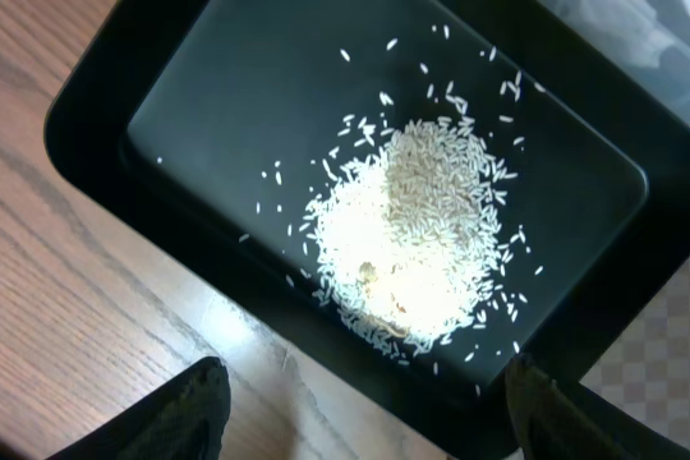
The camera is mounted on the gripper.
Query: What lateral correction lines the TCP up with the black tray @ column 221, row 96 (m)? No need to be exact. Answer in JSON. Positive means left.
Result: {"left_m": 0.08}
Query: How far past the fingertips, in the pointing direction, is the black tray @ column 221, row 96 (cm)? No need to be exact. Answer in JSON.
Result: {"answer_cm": 16}
